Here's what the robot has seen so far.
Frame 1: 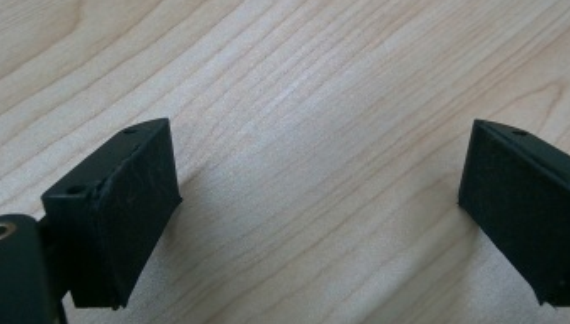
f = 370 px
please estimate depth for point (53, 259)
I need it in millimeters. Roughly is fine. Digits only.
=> 58
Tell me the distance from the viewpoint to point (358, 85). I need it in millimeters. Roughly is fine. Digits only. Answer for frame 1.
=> 115
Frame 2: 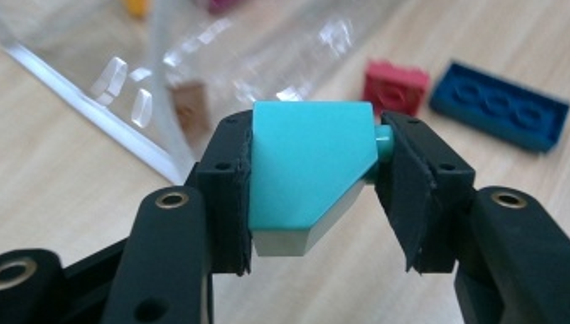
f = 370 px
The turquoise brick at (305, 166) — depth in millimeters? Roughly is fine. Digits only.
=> 84
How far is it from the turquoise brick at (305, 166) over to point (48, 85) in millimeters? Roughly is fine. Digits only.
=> 225
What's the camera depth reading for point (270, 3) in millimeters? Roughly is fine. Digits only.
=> 270
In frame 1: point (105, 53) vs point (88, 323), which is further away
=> point (105, 53)
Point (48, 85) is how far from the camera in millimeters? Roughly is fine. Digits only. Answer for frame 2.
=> 238
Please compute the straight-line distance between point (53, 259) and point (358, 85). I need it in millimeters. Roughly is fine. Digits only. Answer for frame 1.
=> 91
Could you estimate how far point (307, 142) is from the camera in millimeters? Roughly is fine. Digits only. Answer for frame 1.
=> 107
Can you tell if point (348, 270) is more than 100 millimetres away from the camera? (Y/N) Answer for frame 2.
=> Y
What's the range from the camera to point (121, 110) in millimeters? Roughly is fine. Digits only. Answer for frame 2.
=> 225
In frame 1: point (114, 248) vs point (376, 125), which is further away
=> point (376, 125)
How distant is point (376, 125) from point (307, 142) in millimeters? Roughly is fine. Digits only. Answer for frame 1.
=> 22
